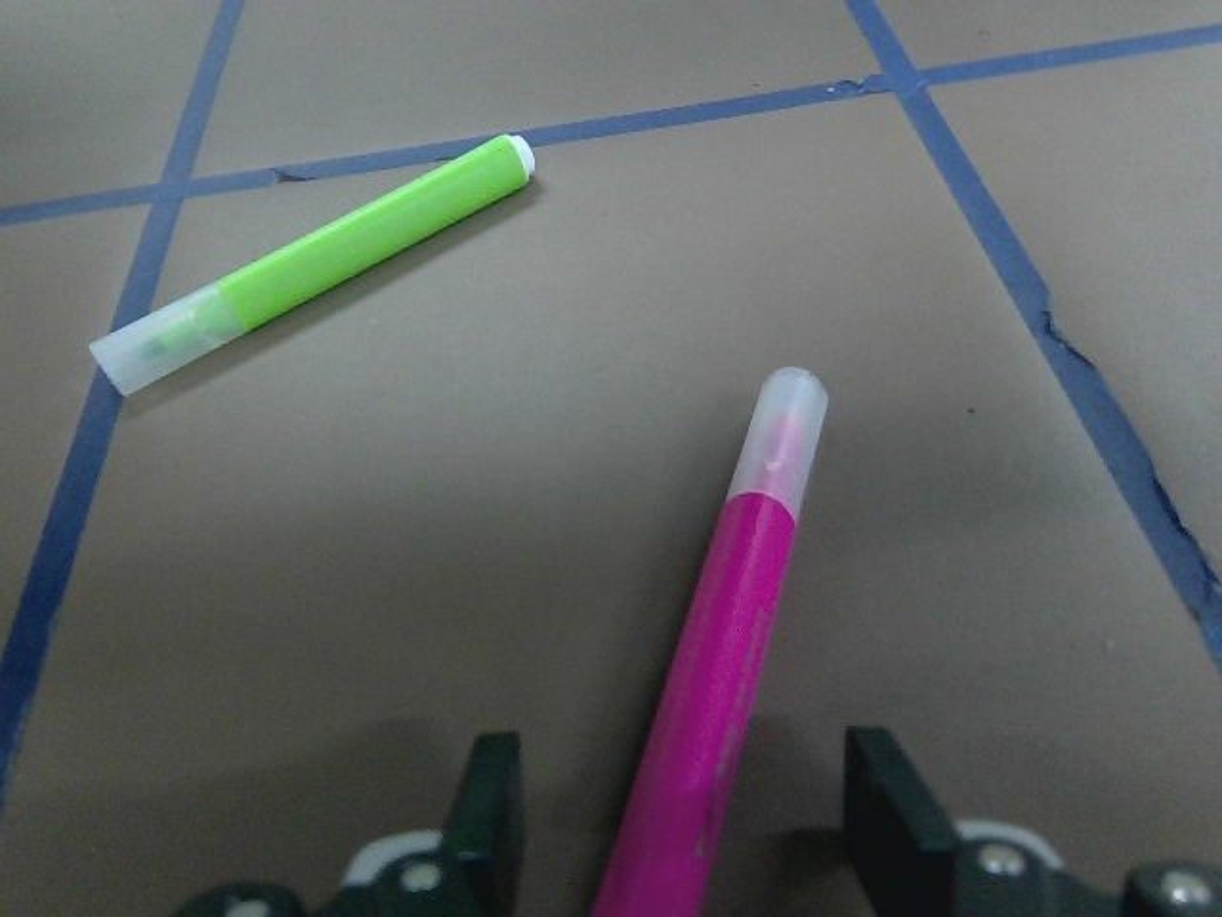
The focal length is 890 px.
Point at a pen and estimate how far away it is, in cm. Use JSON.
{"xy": [663, 849], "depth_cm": 14.4}
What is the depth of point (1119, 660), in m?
0.17
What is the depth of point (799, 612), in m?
0.18
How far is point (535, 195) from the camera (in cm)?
26.8
